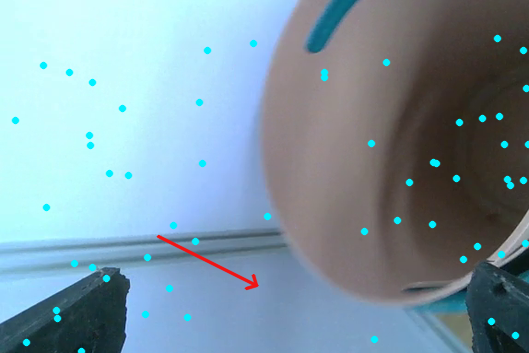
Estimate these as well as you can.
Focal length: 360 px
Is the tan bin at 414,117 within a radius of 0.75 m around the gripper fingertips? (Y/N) Y
